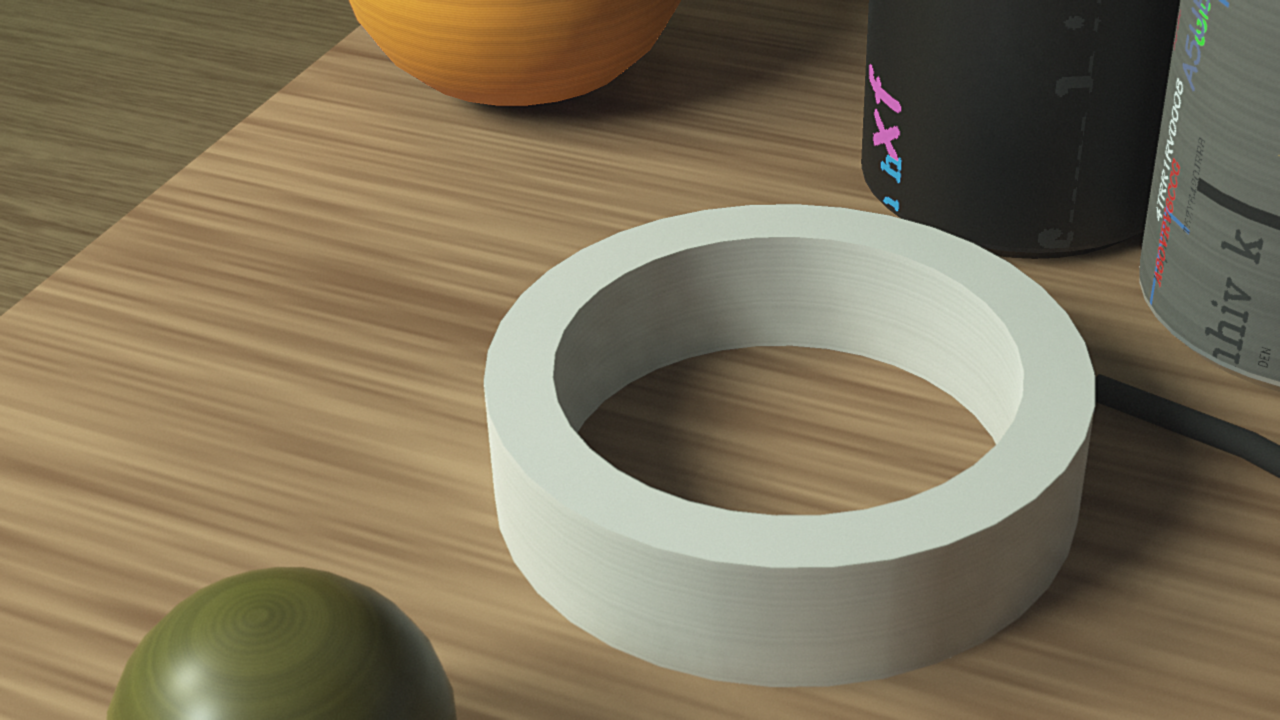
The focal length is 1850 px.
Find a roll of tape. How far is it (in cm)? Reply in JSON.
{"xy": [800, 568], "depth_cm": 26.1}
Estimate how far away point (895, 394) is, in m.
0.332
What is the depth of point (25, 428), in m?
0.331
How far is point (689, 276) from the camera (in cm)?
33.2
